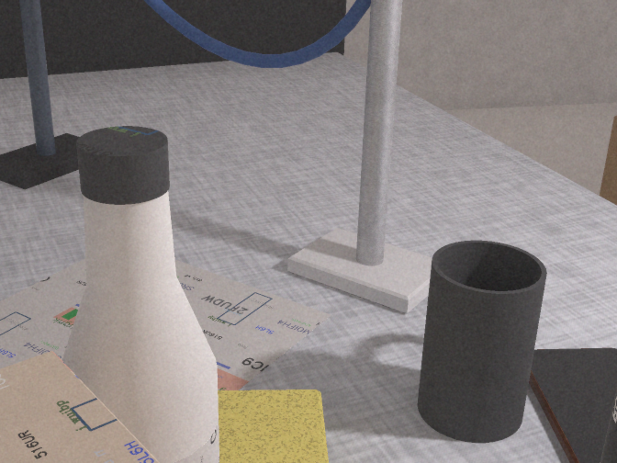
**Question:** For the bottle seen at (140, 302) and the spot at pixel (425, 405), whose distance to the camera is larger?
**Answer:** spot at pixel (425, 405)

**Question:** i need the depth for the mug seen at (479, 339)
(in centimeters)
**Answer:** 48.1

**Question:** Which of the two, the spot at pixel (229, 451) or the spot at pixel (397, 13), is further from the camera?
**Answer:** spot at pixel (397, 13)

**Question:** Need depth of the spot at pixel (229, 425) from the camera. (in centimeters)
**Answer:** 47.5

